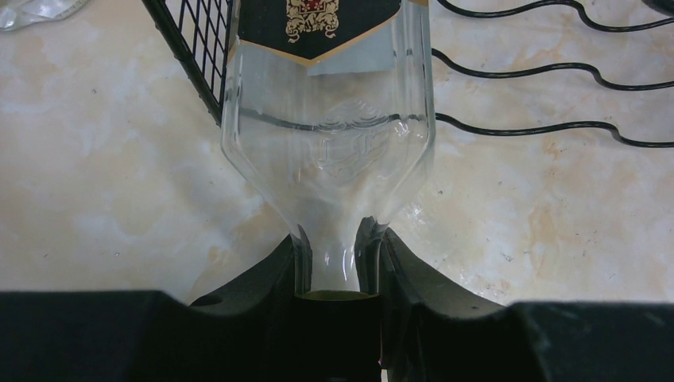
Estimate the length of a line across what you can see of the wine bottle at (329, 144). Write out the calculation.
Real size ≈ 6.4 cm
Opposite edges: (221, 144), (433, 144)
Apparent size = 433 - 221 = 212 px
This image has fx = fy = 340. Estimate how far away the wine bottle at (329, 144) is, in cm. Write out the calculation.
Distance from the camera = focal length · real size / apparent size = 340 · 6.4 / 212 = 10.3 cm
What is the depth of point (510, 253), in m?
0.18
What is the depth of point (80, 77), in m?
0.17
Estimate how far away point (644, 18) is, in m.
0.23
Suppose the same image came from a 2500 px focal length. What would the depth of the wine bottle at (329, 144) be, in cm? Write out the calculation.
Distance from the camera = focal length · real size / apparent size = 2500 · 6.4 / 212 = 75.5 cm
